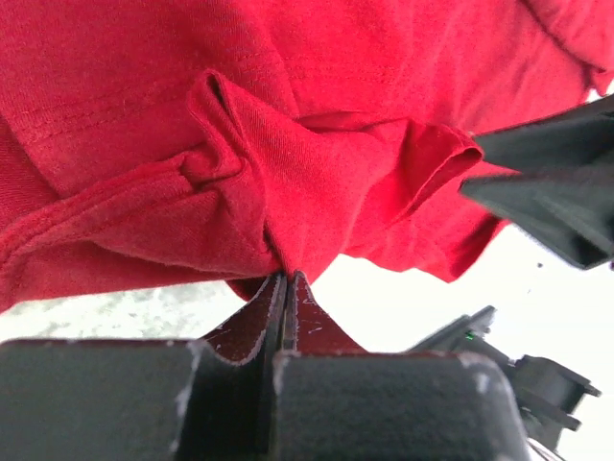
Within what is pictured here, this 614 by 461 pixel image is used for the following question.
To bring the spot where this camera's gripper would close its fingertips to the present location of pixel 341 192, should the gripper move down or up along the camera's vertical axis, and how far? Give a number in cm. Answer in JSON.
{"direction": "up", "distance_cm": 3.6}

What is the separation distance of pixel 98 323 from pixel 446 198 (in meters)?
0.259

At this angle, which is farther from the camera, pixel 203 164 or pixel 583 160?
pixel 583 160

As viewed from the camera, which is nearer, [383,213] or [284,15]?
[284,15]

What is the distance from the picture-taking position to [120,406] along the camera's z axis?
0.099 ft

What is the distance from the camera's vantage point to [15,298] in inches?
5.10

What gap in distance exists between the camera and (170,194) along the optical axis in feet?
0.445

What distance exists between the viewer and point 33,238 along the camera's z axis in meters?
0.119

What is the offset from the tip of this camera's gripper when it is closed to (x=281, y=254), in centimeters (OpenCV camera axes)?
(-0.4, -0.9, 0.3)

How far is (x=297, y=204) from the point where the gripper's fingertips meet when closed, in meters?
0.033

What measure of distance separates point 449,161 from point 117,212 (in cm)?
18.3

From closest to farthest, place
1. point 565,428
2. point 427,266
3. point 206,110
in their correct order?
1. point 206,110
2. point 427,266
3. point 565,428

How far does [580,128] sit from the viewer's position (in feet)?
0.623

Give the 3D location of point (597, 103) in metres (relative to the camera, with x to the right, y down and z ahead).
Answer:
(0.149, -0.066, 0.190)

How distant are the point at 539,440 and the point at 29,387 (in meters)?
0.506

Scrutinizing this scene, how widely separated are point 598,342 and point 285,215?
707 millimetres

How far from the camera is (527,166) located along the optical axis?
0.220m

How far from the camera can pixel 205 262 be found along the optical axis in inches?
5.71

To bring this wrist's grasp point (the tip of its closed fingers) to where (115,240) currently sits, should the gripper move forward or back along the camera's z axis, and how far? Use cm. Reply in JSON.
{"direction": "back", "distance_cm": 1.8}

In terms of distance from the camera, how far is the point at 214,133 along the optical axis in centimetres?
14.1

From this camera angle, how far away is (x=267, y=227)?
5.95 inches

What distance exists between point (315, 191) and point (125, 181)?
0.076 metres

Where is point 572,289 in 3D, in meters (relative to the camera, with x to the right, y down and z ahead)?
(0.459, 0.097, 0.639)

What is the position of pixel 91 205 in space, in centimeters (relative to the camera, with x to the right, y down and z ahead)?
(-7.2, -0.9, 12.5)

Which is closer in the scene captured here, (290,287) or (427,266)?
(290,287)

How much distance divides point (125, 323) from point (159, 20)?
0.126 m

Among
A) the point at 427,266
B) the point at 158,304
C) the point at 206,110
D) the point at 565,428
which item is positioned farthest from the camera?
the point at 565,428
